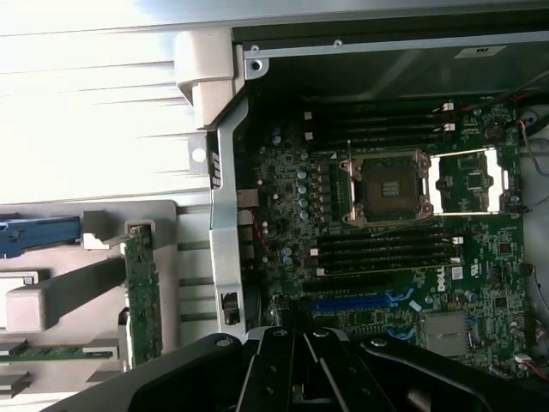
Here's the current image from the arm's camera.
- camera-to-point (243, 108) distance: 216 millimeters
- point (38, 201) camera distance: 370 millimeters
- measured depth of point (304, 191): 344 millimeters
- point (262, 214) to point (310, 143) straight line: 88 millimeters
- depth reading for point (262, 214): 351 millimeters
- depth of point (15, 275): 351 millimeters
